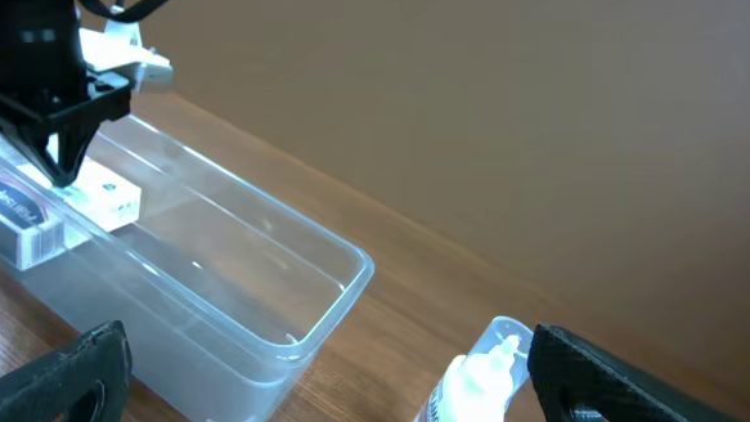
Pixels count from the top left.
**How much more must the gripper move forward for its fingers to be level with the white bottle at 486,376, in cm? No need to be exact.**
9 centimeters

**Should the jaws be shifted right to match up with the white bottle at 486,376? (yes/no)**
yes

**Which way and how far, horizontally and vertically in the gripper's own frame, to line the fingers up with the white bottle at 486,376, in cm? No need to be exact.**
right: 8 centimeters, then down: 11 centimeters

